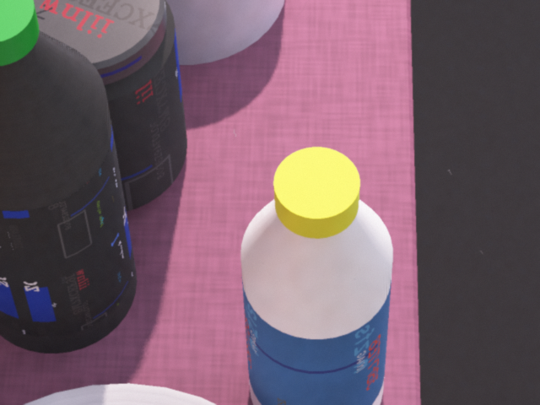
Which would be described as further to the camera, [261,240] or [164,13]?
[164,13]

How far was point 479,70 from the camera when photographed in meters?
1.90

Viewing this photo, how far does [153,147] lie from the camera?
2.426 ft

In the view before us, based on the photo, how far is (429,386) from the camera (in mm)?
1688

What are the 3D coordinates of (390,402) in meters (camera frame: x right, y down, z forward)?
(0.050, 0.084, 0.718)

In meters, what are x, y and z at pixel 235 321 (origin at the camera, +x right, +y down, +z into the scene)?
(-0.015, 0.051, 0.742)

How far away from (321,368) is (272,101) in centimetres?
19.1

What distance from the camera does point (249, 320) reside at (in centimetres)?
65.4

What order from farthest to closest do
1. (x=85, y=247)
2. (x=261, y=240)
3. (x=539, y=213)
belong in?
1. (x=539, y=213)
2. (x=85, y=247)
3. (x=261, y=240)

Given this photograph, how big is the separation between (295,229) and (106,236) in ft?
0.38

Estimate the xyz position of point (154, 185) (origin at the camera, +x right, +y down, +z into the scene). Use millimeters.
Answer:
(-51, -8, 762)

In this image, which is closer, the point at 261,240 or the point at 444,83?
the point at 261,240

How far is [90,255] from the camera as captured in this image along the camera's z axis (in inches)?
26.91

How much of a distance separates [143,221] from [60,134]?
152mm

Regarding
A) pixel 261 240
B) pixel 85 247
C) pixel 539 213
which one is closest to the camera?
pixel 261 240

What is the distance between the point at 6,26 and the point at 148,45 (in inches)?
4.30

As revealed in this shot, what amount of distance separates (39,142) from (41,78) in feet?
0.08

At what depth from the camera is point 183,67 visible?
0.82 metres

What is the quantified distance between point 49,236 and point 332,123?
0.19 metres

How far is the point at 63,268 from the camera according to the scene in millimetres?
680

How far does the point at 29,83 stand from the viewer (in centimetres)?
61.1

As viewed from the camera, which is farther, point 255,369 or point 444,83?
point 444,83

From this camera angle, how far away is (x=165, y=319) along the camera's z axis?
74.3 cm
